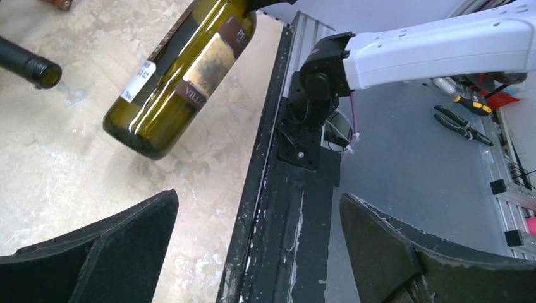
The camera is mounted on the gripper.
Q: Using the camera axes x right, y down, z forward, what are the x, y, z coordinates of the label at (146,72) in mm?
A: (-123, -79, 266)
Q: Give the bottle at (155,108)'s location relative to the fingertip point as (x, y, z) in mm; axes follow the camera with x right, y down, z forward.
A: (-105, -67, 113)
